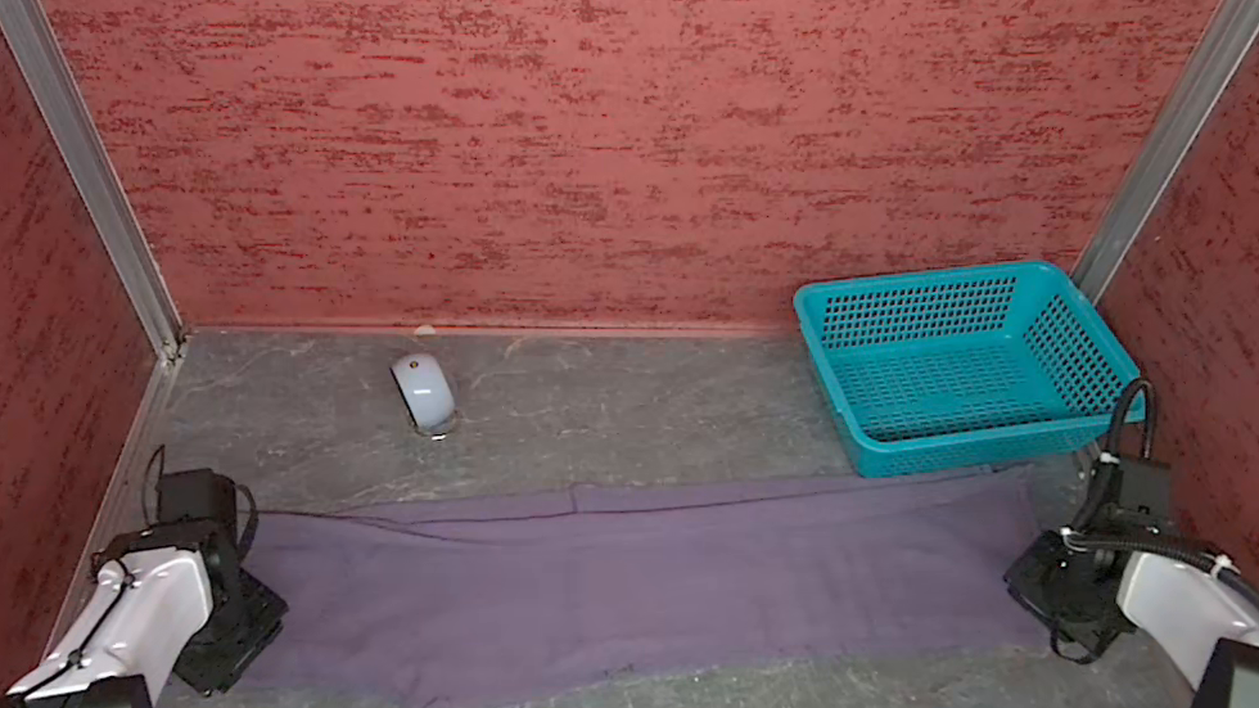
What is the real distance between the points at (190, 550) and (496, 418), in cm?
54.6
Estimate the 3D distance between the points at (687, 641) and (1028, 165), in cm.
67.3
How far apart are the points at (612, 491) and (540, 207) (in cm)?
34.8
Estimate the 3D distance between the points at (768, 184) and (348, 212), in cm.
50.2
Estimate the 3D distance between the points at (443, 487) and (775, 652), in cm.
41.3
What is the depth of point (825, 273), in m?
1.193
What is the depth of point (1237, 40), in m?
0.939
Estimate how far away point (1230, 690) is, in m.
0.477
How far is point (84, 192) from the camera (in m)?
1.068
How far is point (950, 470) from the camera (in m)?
1.083
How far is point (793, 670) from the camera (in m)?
0.944
